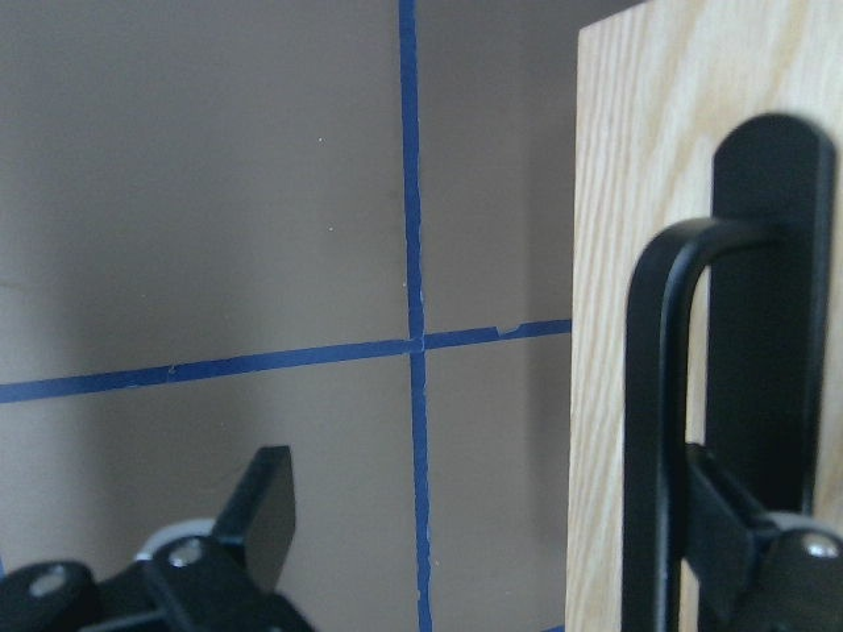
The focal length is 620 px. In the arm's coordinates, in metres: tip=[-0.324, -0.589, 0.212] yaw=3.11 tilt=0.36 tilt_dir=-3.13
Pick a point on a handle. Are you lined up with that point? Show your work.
Handle: pixel (651, 435)
Where the gripper would land: (332, 317)
Error right in the picture ~ 0.024 m
Error up in the picture ~ 0.018 m, after correcting for the viewing angle (in raw pixels, the point is below the landing spot)
Picture right, in the arm's axes = (cos(yaw), sin(yaw)) = (cos(3.11), sin(3.11)) = (-1.000, 0.032)
Picture up, in the arm's axes = (-sin(yaw), cos(yaw)) = (-0.032, -1.000)
Move = error right * picture right + error up * picture up = 0.024 * (-1.000, 0.032) + 0.018 * (-0.032, -1.000) = (-0.025, -0.017) m
Goal = tip + move = (-0.324, -0.589) + (-0.025, -0.017) = (-0.349, -0.606) m
Length of the move = sqrt((-0.025)**2 + (-0.017)**2) = 0.030 m
Lined up (within 0.02 m)? 0.030 >= 0.02, so no
